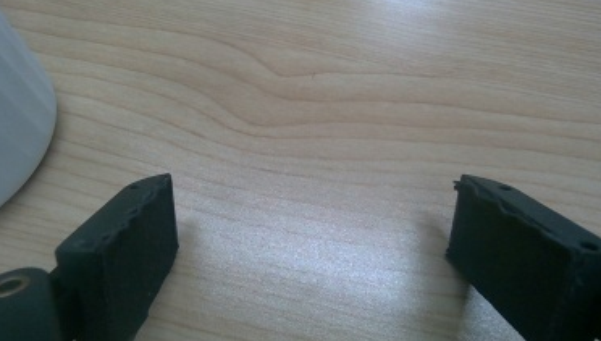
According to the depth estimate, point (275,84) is 13.3 cm from the camera.
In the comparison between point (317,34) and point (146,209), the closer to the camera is point (146,209).
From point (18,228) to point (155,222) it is 6.1 cm.
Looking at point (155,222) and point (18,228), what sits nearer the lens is point (155,222).
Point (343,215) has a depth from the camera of 11.0 cm.
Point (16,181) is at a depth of 10.5 cm.
